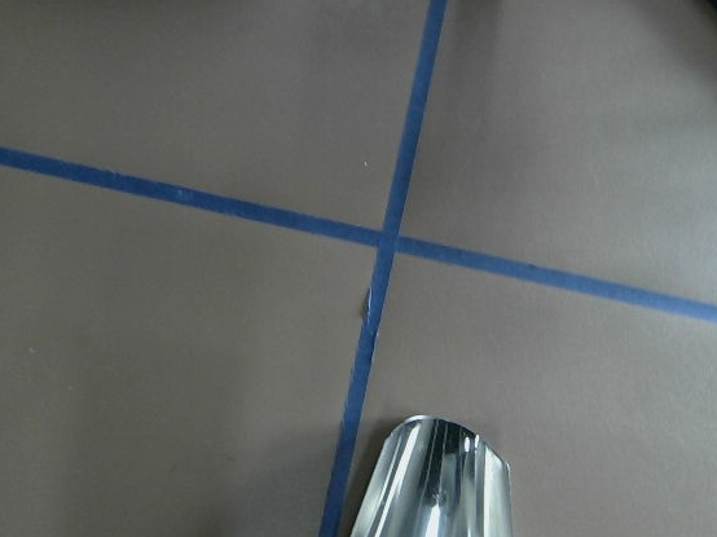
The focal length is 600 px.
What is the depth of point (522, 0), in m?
0.362
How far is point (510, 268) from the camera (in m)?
0.354
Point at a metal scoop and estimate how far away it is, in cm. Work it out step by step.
Location: (435, 507)
Edge pixels: (366, 491), (509, 491)
Size in the image = 509 - 366 = 143 px
Physical size ≈ 8.3 cm
Depth = focal length * physical size / size in the image = 600 * 8.3 / 143 = 34.8 cm
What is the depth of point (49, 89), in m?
0.341
